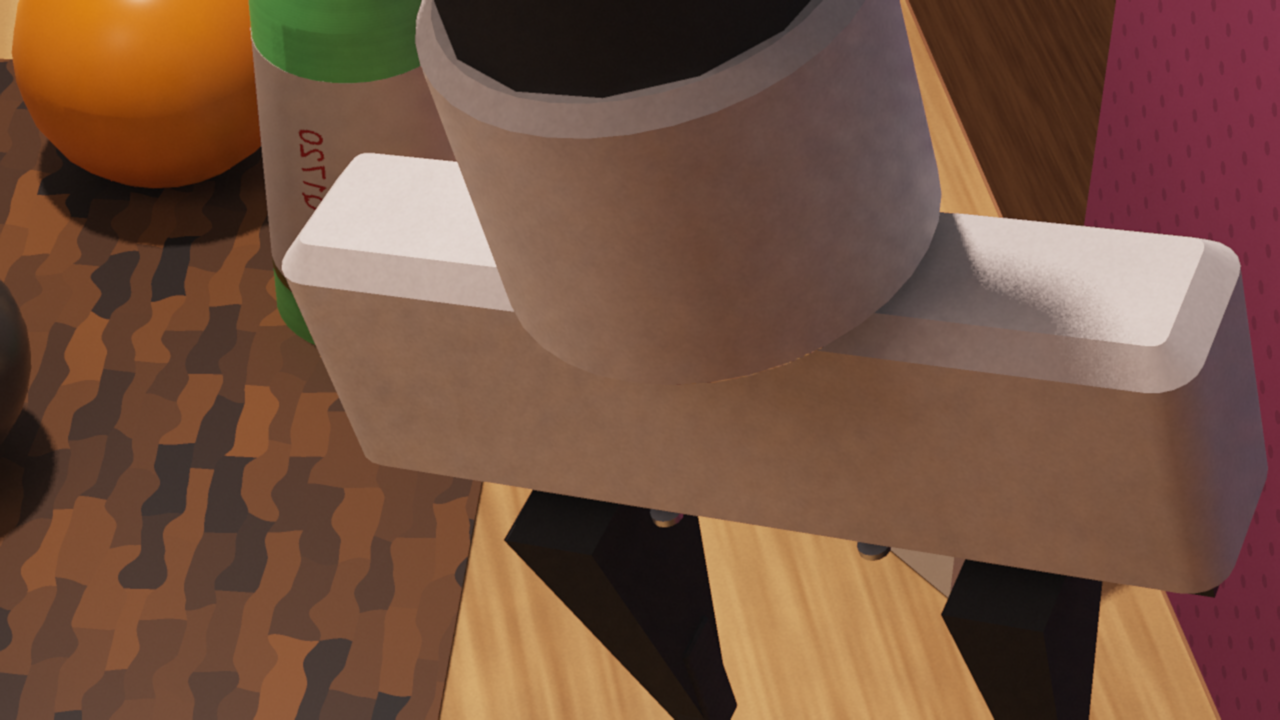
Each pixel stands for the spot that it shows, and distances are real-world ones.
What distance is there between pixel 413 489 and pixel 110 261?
0.432 feet

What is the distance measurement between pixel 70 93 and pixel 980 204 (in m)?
0.265

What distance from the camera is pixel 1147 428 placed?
0.367 meters

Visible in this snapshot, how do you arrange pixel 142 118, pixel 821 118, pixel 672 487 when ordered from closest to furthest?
1. pixel 821 118
2. pixel 672 487
3. pixel 142 118

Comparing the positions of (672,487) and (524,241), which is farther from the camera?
(672,487)

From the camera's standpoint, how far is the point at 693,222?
35.4cm

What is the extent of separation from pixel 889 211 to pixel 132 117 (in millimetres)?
459

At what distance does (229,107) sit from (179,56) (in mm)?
22

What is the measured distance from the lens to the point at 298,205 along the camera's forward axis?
754 millimetres

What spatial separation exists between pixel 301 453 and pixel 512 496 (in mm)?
58

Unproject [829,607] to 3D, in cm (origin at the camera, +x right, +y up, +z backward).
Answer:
(4.8, -6.2, -71.3)

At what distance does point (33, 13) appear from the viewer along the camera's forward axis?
799mm

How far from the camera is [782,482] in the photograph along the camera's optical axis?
1.337 ft

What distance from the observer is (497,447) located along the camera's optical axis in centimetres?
43.0

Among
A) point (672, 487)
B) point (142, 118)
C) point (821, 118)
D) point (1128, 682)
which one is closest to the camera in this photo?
point (821, 118)

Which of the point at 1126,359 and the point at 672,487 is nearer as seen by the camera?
the point at 1126,359

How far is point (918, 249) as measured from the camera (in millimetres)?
379

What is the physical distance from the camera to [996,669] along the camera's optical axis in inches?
16.55

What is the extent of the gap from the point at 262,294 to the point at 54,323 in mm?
58

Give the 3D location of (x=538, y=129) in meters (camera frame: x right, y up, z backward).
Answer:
(-0.012, 0.028, -0.349)

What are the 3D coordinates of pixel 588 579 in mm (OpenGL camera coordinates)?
(-8, -34, -445)

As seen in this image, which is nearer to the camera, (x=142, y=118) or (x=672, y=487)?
(x=672, y=487)

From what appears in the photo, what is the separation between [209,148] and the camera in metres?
0.806
